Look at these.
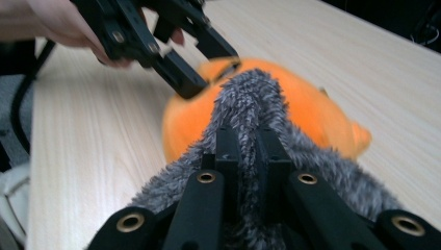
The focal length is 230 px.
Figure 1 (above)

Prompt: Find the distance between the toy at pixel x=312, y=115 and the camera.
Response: Approx. 0.127 m

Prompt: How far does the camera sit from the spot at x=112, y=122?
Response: Approx. 0.241 m

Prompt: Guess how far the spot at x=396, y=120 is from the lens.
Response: Approx. 0.266 m

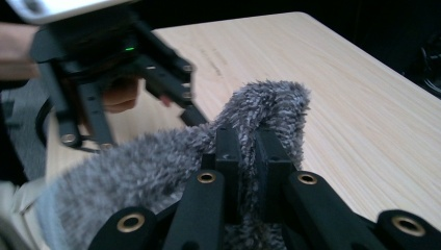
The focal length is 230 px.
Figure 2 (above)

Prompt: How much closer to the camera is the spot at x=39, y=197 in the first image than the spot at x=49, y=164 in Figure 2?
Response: 0.080 m

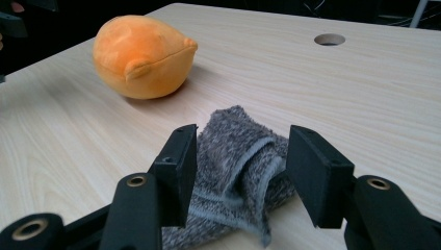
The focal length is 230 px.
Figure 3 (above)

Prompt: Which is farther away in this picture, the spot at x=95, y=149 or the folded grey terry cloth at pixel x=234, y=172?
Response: The spot at x=95, y=149

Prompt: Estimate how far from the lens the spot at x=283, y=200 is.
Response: Approx. 0.185 m

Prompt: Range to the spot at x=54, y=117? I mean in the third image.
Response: Approx. 0.352 m

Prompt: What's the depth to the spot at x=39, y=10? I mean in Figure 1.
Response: Approx. 0.192 m

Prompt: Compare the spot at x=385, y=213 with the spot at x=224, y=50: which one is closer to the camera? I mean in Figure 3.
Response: The spot at x=385, y=213

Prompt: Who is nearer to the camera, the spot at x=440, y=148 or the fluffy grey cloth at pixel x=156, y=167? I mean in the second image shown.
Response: The fluffy grey cloth at pixel x=156, y=167

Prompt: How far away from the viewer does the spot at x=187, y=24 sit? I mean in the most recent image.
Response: Approx. 0.567 m

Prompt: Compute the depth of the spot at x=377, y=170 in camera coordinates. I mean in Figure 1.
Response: Approx. 0.215 m

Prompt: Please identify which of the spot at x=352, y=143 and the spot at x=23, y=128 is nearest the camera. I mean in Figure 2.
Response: The spot at x=352, y=143

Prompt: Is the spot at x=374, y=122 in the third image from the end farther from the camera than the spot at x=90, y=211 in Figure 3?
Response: Yes

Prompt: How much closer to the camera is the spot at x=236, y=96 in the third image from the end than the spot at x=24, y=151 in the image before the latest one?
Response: 0.937 m

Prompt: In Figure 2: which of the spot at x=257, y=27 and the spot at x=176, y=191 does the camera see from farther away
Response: The spot at x=257, y=27

